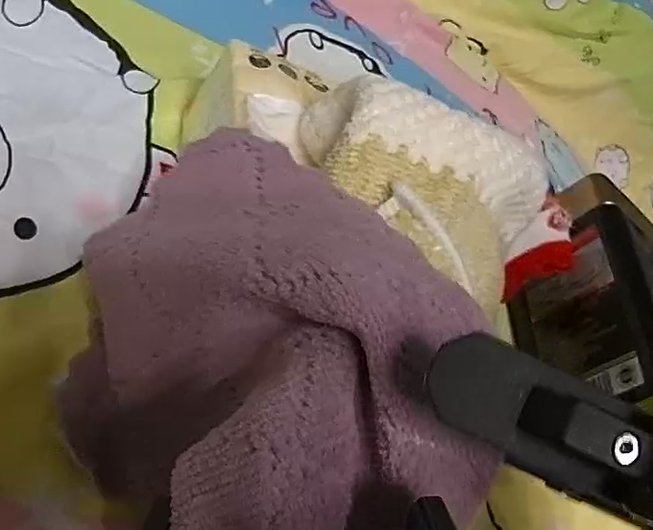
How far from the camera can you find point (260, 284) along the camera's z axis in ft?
0.404

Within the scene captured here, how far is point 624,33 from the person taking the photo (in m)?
0.614

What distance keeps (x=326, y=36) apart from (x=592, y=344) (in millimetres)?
249

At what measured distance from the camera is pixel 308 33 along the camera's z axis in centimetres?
35.8

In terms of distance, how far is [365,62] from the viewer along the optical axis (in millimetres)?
379

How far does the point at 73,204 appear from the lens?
0.637ft

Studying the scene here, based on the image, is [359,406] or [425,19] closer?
[359,406]

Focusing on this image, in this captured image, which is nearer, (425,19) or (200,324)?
(200,324)

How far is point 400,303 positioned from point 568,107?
614 millimetres

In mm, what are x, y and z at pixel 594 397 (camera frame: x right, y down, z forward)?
(51, 23, 102)

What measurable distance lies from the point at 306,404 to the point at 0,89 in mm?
174

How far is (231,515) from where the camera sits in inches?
3.93

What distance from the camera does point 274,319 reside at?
0.124m

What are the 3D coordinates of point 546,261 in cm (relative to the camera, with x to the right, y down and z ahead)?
(12.3, -0.5, 31.6)

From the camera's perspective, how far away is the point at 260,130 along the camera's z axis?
0.194 metres

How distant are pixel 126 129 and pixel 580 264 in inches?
9.88

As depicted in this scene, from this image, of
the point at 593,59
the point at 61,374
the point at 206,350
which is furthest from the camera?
the point at 593,59

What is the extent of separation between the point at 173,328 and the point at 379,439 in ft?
0.171

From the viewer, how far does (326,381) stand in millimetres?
110

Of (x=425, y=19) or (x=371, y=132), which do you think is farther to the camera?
(x=425, y=19)

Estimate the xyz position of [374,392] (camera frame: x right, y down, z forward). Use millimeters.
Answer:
(10, 25, 114)

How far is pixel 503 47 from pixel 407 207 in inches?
19.15

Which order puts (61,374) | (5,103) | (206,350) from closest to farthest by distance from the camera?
(206,350) → (61,374) → (5,103)
